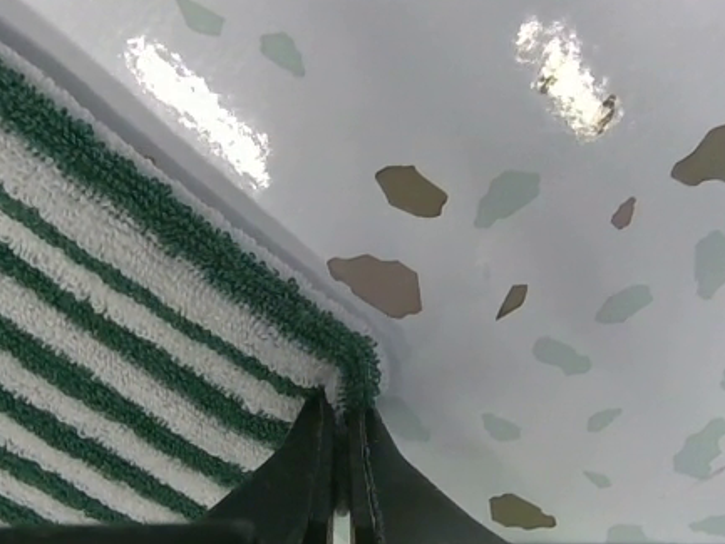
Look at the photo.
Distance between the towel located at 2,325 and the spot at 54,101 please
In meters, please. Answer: Approximately 0.051 meters.
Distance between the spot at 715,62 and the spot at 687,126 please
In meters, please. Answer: Approximately 0.011 meters.
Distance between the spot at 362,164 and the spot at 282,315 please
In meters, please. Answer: Approximately 0.036 meters.
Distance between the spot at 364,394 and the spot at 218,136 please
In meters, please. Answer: Approximately 0.062 meters.
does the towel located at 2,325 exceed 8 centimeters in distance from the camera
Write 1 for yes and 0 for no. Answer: 1
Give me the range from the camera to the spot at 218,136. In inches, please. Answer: I'd estimate 4.8 inches.
